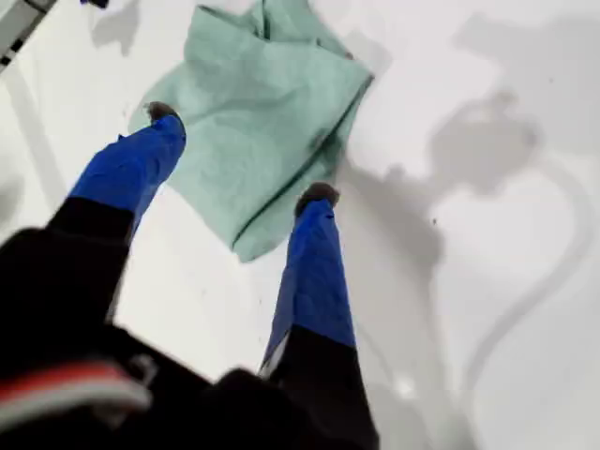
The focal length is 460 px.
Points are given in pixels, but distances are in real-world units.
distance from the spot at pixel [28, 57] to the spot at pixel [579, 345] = 52 cm
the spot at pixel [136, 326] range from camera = 39 cm
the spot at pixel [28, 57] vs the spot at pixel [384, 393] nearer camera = The spot at pixel [384, 393]
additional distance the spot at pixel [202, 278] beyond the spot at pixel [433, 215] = 7 cm
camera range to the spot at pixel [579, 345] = 27 cm
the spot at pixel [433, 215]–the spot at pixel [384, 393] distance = 12 cm
